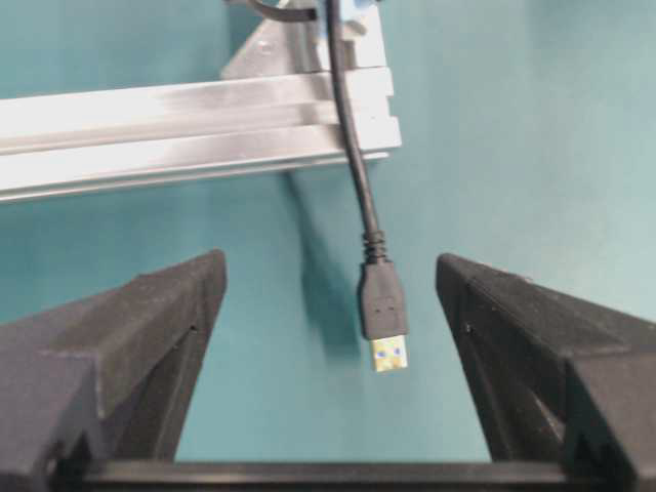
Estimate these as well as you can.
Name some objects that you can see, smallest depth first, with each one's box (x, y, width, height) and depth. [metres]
- silver aluminum rail: [0, 6, 401, 196], 0.231 m
- black usb cable: [326, 0, 82, 371], 0.237 m

